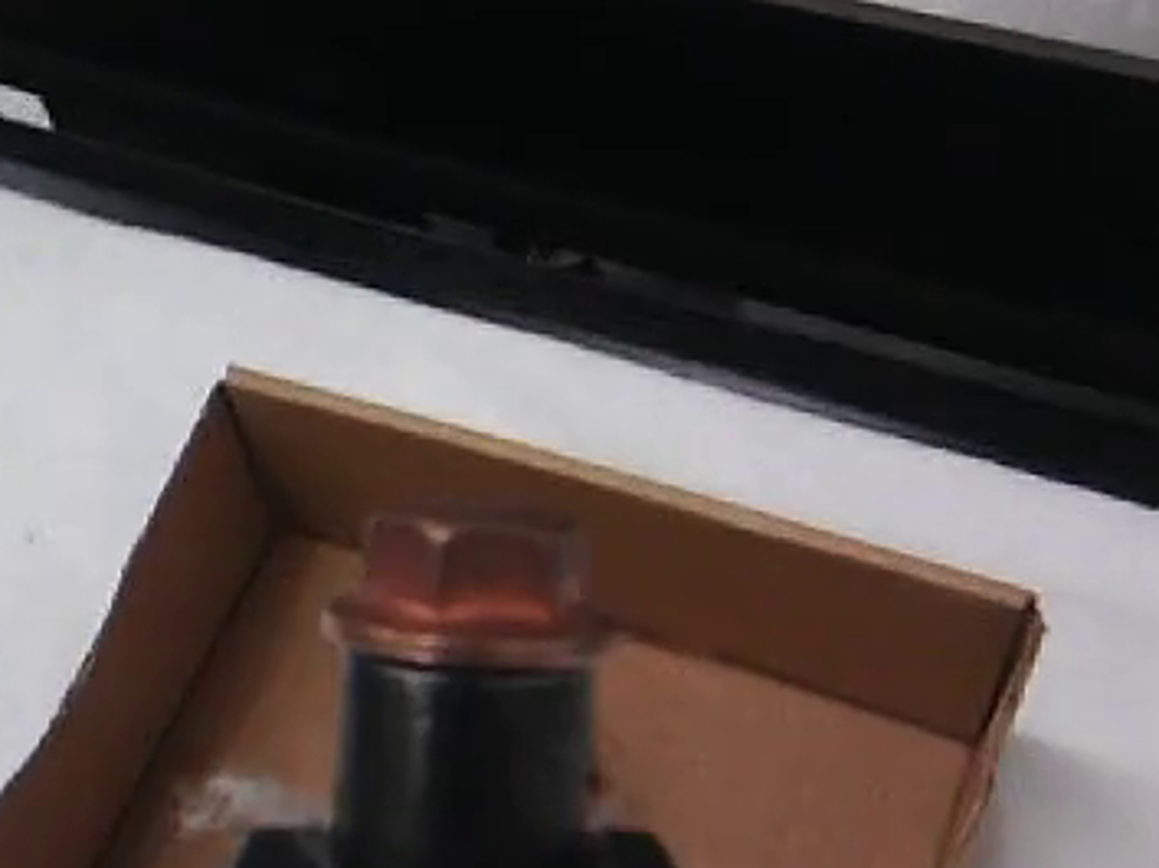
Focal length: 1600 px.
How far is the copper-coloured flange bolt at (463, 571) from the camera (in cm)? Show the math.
Physical size ≈ 1.0 cm
Edges: (463, 512), (463, 666)
Size in pixels = 666 - 512 = 154 px
Depth = focal length · physical size / size in pixels = 1600 · 1.0 / 154 = 10.4 cm
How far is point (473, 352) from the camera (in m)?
0.341
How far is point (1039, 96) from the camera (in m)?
0.305
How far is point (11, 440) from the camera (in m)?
0.343
